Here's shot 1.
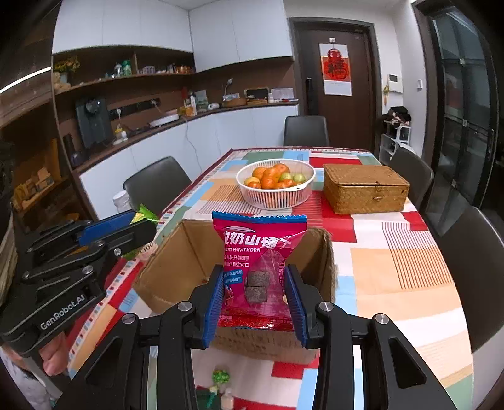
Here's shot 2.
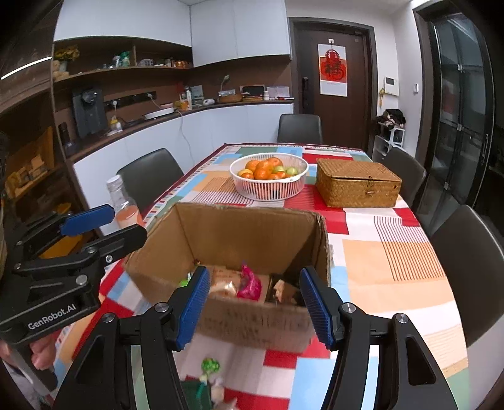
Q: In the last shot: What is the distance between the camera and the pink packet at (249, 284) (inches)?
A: 11.2 in.
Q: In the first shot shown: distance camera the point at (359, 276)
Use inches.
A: 13.4 in.
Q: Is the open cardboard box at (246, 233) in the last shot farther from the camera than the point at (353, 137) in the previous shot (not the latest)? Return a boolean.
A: False
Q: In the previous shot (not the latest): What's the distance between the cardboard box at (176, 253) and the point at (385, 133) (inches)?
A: 93.3 in.
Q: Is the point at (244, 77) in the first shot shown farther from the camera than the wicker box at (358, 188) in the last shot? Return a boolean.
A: True
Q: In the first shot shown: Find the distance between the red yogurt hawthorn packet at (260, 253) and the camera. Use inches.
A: 3.9 in.
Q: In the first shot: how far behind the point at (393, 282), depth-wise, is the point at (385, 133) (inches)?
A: 54.9 in.
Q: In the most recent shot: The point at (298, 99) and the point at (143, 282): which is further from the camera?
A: The point at (298, 99).
